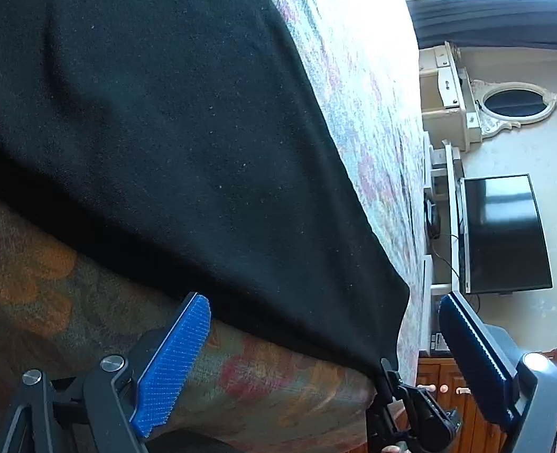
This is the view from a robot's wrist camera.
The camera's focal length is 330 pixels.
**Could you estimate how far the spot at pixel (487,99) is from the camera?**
About 2.377 m

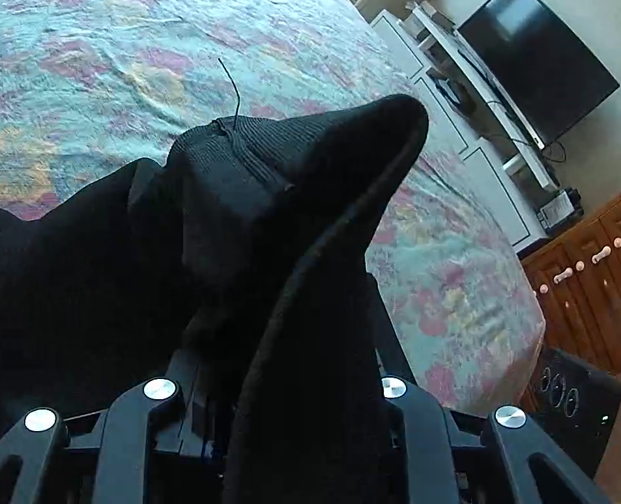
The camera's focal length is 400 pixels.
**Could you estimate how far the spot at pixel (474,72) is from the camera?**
About 1.679 m

